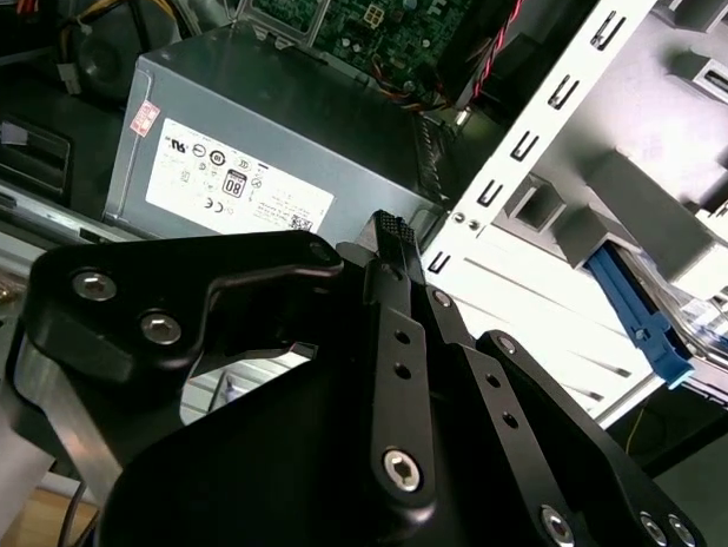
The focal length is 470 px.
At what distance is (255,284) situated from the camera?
0.096 meters

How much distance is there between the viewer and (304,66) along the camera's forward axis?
0.919 ft

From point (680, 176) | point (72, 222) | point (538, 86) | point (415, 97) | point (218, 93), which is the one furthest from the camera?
point (680, 176)

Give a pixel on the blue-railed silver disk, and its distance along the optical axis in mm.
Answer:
[639, 314], 291 mm

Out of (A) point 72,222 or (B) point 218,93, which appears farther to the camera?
(A) point 72,222

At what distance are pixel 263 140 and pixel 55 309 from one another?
14.3 centimetres

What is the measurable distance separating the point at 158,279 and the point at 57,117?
294 millimetres

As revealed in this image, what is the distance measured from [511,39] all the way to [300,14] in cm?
17.2

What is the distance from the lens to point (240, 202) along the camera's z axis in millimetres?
212

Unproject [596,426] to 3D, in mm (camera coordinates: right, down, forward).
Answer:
(50, 33, 101)

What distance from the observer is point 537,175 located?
356 millimetres

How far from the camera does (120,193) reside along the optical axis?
0.212 m

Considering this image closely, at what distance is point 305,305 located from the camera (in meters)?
0.110

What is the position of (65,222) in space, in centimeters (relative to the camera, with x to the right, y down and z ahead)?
(-13.8, -2.4, 21.1)

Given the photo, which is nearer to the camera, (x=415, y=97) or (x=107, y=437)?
(x=107, y=437)

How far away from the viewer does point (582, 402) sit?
0.499m

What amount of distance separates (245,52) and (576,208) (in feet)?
0.888

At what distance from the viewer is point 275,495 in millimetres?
62
